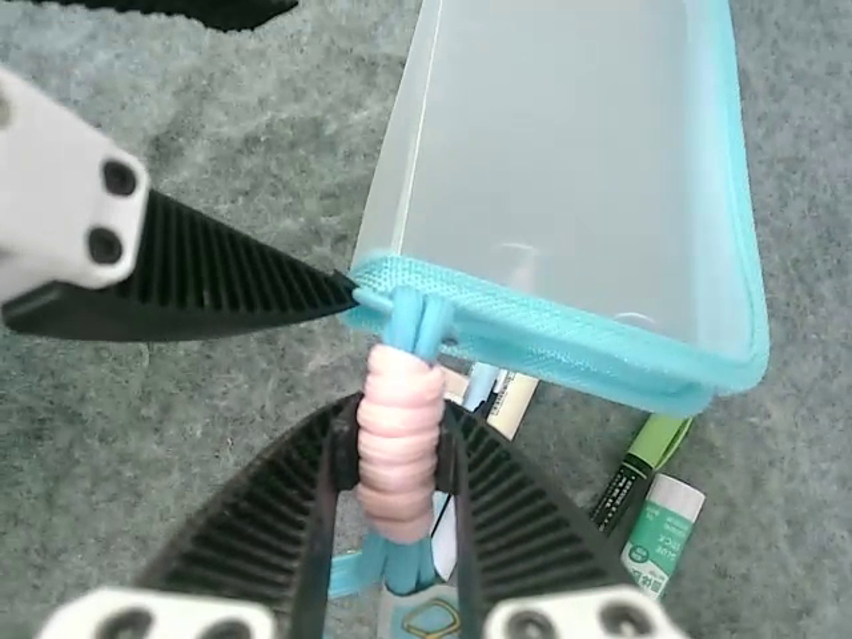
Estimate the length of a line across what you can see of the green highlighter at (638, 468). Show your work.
Physical size ≈ 1.3 cm
Opposite edges: (623, 459), (651, 477)
Size in the image = √((651 - 623)² + (477 - 459)²) = 33 px
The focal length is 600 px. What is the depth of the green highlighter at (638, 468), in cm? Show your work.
Depth = focal length · physical size / size in the image = 600 · 1.3 / 33 = 23.6 cm
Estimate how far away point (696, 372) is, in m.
0.17
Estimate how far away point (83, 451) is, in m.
0.22
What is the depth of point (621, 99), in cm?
25.8
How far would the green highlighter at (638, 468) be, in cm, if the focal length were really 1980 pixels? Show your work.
Depth = focal length · physical size / size in the image = 1980 · 1.3 / 33 = 78.0 cm
